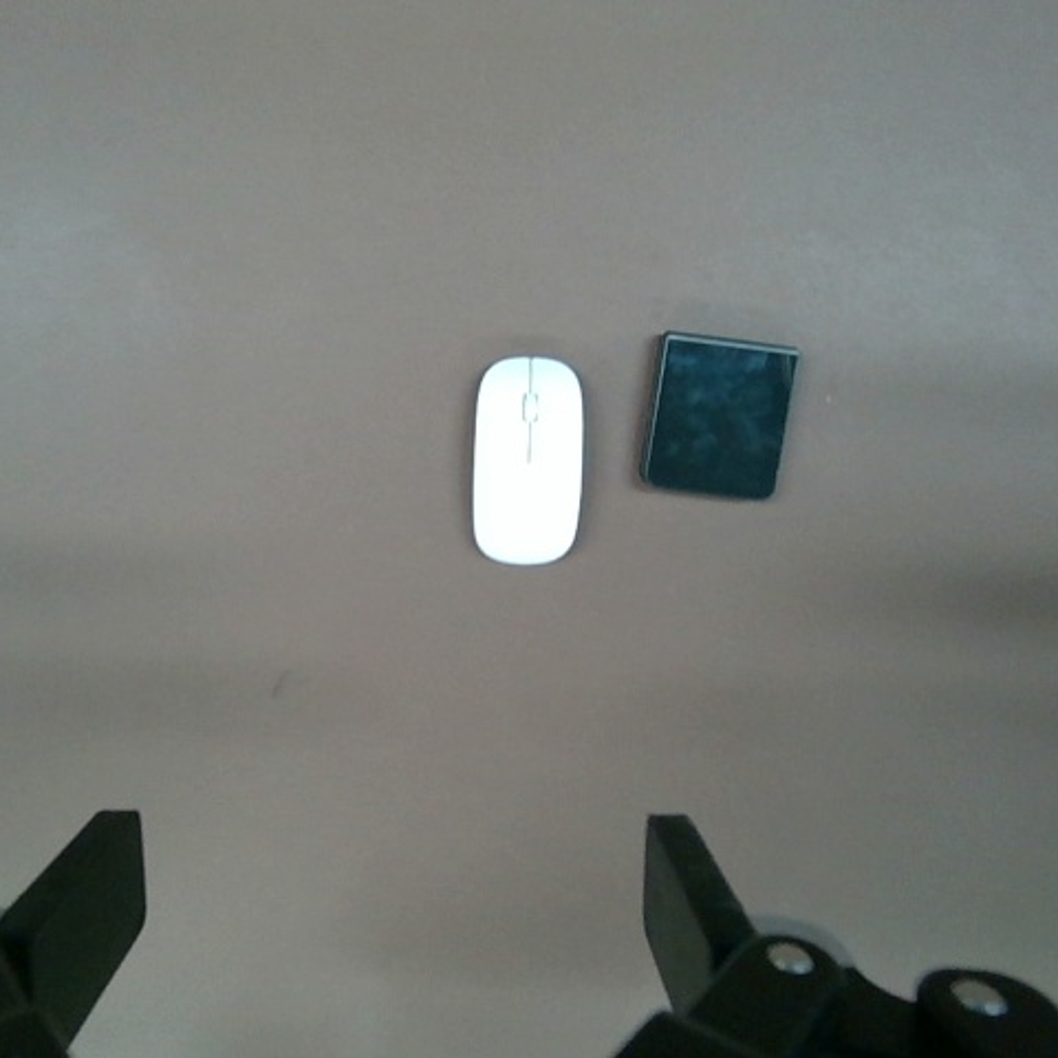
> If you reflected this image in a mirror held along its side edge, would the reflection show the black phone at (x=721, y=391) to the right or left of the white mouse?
Left
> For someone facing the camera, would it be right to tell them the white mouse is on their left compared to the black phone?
No
